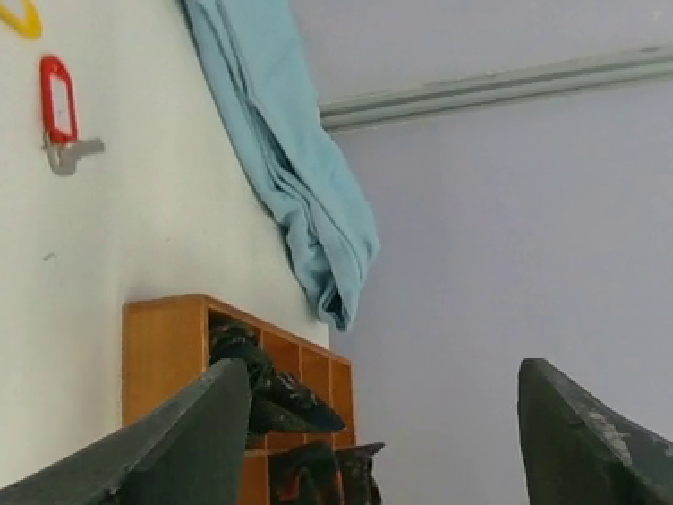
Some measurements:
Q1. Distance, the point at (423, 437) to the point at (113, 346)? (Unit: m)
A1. The distance is about 0.514 metres.

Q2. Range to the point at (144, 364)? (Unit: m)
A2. Approximately 0.390 metres.

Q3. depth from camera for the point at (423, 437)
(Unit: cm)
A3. Depth: 81.8 centimetres.

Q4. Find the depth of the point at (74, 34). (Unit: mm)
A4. It's roughly 397 millimetres from the lens.

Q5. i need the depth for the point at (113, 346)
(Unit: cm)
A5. 38.9 centimetres.

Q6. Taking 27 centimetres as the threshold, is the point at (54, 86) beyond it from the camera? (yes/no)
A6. yes

